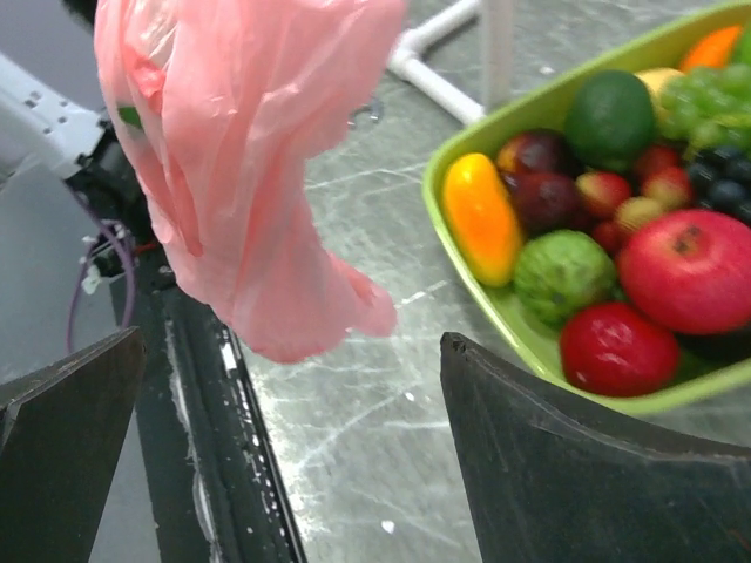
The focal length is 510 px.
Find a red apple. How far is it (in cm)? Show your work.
Position in the image: (694, 263)
Edge pixels: (663, 325), (730, 217)
Span in pixels = √((730 − 663)² + (325 − 217)²) = 127 px
True span ≈ 7.7 cm
Distance from the camera = focal length × true span ÷ span in pixels = 510 × 7.7 ÷ 127 = 30.9 cm
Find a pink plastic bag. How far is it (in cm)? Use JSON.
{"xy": [244, 75], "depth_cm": 9.7}
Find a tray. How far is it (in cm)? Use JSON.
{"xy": [538, 110], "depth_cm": 46.0}
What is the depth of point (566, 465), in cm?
7.7
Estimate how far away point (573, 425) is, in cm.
8.0
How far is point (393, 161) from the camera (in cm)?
57.5
